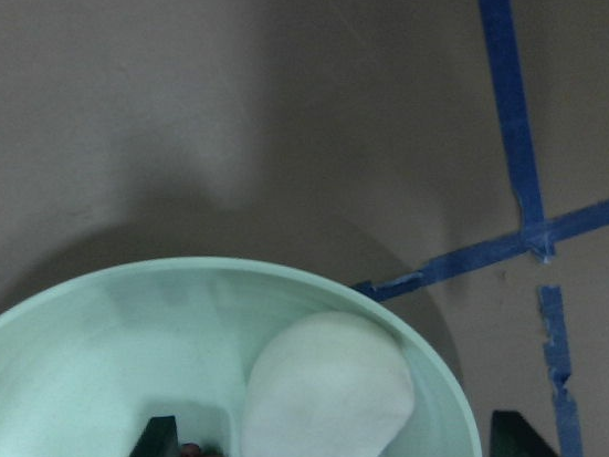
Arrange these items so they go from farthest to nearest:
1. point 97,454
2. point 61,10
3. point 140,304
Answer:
point 97,454 > point 140,304 > point 61,10

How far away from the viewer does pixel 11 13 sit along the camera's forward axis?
151 millimetres

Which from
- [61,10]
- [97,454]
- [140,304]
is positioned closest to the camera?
[61,10]

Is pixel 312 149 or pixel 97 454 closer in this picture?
pixel 312 149

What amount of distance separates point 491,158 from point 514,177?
1.2 cm

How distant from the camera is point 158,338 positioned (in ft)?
0.593

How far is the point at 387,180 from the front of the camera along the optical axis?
7.12 inches

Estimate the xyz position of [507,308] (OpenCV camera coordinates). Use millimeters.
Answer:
(80, 31, 203)

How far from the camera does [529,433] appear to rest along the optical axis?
5.00 inches

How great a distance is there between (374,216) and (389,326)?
4.0 cm

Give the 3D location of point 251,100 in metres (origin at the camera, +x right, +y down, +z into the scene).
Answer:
(-0.017, -0.041, 0.167)

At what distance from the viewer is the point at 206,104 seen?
0.166 meters

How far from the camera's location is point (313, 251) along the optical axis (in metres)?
0.187

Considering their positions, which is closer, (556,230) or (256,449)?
(256,449)

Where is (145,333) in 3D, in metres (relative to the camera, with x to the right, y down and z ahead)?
(-0.056, 0.037, 0.179)

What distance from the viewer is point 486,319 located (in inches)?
8.03

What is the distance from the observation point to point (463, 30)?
16.6cm

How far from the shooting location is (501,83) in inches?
6.82

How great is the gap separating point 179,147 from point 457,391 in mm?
125

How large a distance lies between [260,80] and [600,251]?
143mm

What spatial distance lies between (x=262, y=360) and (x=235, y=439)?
0.046 m

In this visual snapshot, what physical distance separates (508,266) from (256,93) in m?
0.113

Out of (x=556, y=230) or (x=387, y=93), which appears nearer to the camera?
(x=387, y=93)
